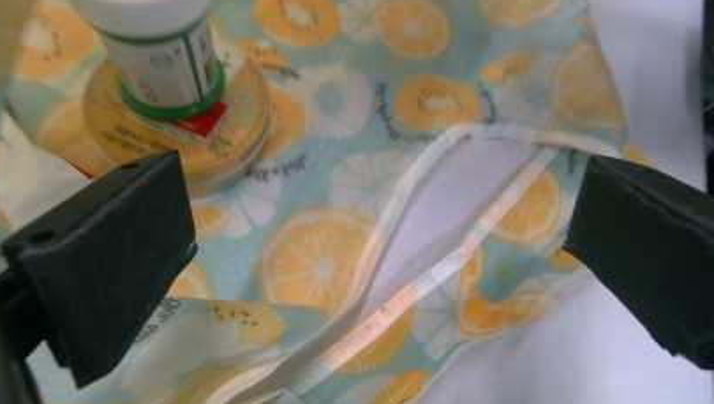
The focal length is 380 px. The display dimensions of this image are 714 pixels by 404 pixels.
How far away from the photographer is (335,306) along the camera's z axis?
0.482 feet

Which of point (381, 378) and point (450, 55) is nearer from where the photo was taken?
point (381, 378)

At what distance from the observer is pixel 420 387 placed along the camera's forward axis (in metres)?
0.14

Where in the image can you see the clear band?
(159, 143)

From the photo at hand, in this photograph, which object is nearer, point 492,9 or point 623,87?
point 492,9

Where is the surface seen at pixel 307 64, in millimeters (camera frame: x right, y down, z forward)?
(-26, -71, 197)

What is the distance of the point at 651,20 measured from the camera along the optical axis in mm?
272

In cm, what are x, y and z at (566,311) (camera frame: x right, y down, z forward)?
(9.2, 4.8, 16.8)

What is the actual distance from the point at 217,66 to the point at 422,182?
10.1 centimetres

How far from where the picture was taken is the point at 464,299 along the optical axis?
161mm

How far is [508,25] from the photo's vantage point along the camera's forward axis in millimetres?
215

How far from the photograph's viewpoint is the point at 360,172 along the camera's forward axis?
17.5cm

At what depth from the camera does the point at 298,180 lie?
0.551 feet

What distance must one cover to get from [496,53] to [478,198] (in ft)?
0.30

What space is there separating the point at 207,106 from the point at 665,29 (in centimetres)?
31.5

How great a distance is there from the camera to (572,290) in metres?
0.16

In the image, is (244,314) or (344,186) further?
(344,186)

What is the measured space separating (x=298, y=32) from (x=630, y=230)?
0.18 meters
